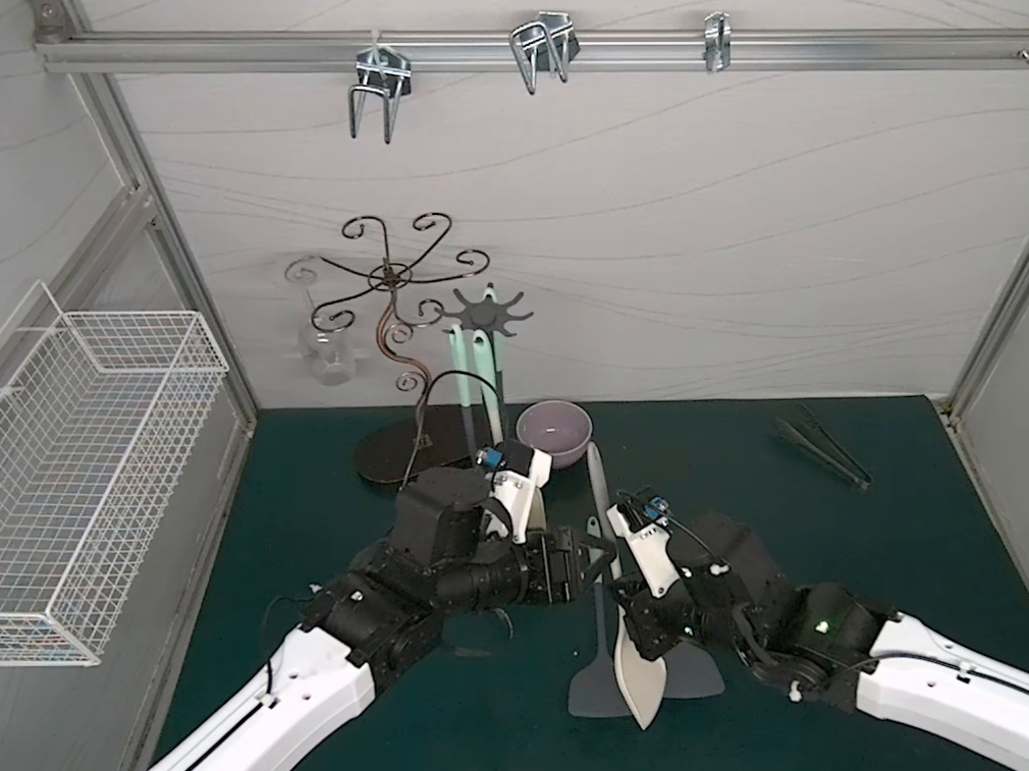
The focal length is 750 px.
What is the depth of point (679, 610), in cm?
64.1
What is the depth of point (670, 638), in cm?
67.8
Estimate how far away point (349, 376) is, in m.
1.06
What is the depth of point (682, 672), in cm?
91.3
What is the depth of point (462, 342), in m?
0.75
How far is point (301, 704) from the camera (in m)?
0.48
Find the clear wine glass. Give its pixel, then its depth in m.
(322, 349), 1.007 m
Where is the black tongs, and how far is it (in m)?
(845, 465), 1.159 m
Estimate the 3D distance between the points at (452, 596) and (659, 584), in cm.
18.1
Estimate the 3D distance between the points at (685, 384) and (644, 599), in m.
0.59
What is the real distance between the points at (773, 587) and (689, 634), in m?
0.09
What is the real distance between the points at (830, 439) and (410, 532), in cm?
81.9
